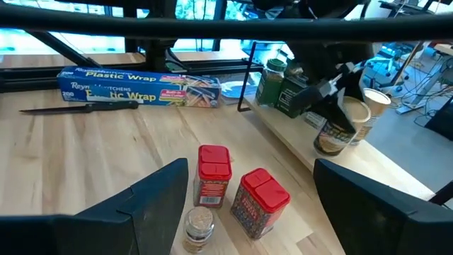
- remaining end effector advance to the red-lidded square tin at x=262, y=200 (centimetres): 15.3
- wrist-cam vertical offset from the gripper's centerline to the red-lidded square tin at x=262, y=200 (centimetres; positive means up): -13.8
- wrist cam up-down from the gripper axis to the tan-lidded jar at x=199, y=220 (centimetres; use signs: + is up): -15.1
- sideways move to the red-lidded square tin at x=262, y=200 (centimetres; positive means right): 3.1
- the tan-lidded jar at x=199, y=220 left-right relation to gripper: left
